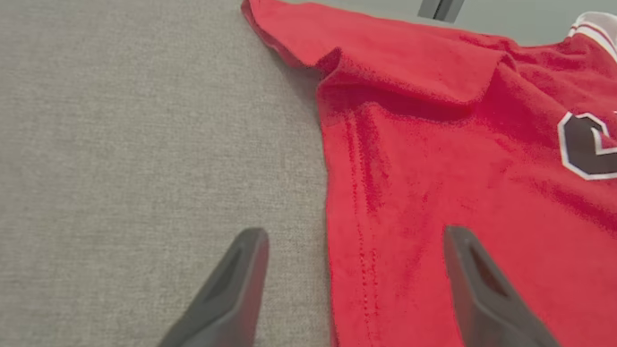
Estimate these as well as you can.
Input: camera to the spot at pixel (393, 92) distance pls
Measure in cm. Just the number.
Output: 21.0
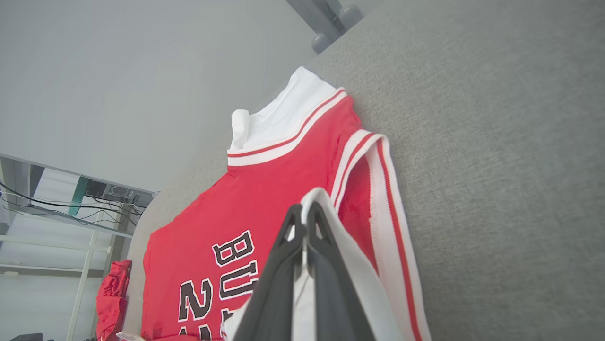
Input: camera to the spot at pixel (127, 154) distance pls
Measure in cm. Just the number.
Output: 76.1
